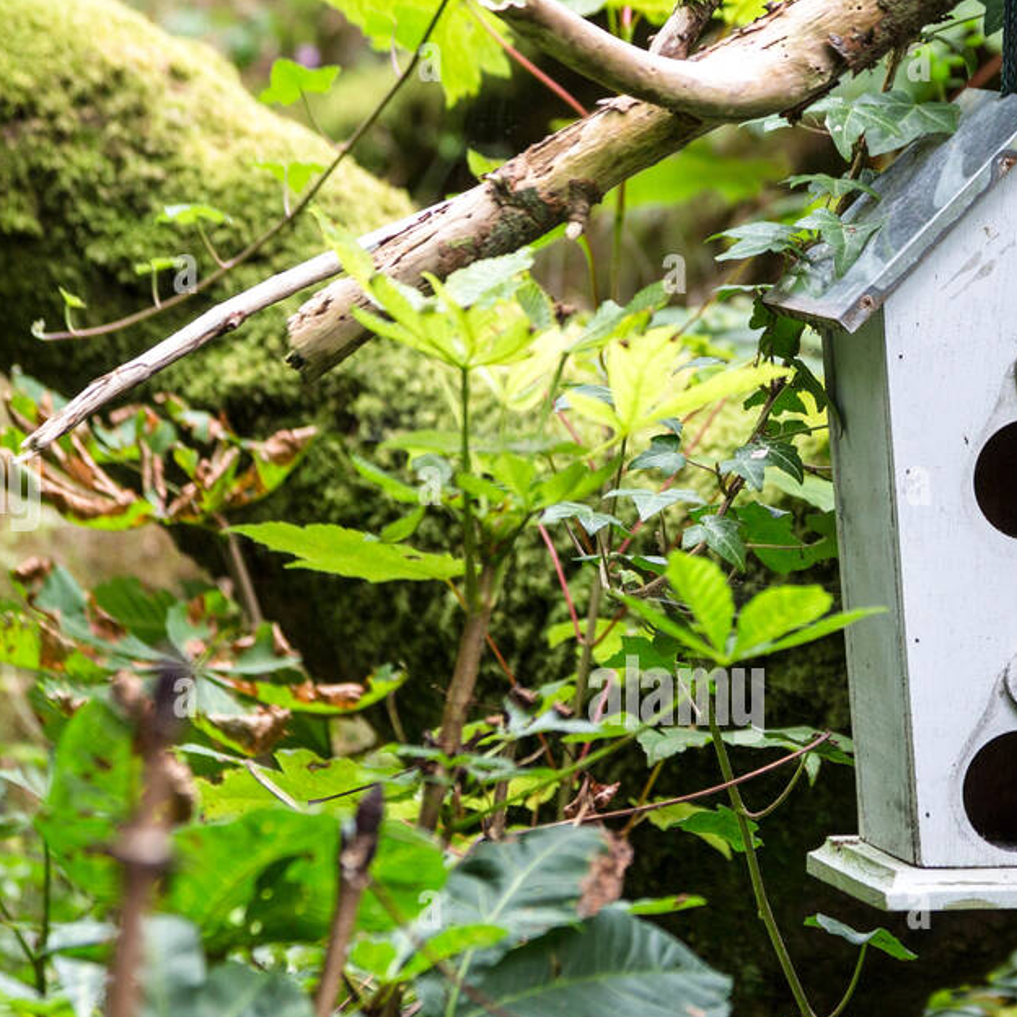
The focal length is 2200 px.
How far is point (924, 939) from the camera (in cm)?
115.5
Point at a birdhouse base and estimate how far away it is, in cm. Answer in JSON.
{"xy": [978, 884], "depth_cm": 83.3}
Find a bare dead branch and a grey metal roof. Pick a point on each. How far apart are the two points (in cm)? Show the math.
Bare dead branch: pixel (201, 336), depth: about 80.0 cm
Grey metal roof: pixel (952, 194), depth: about 81.5 cm
Offset in the image plane: about 28.1 cm
Depth offset = 81.5 - 80.0 = 1.5 cm
Distance = sqrt(offset in the image plane^2 + depth offset^2) = sqrt(28.1^2 + 1.5^2) = 28.1 cm
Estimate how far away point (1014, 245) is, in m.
0.83
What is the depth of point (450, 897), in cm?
67.0
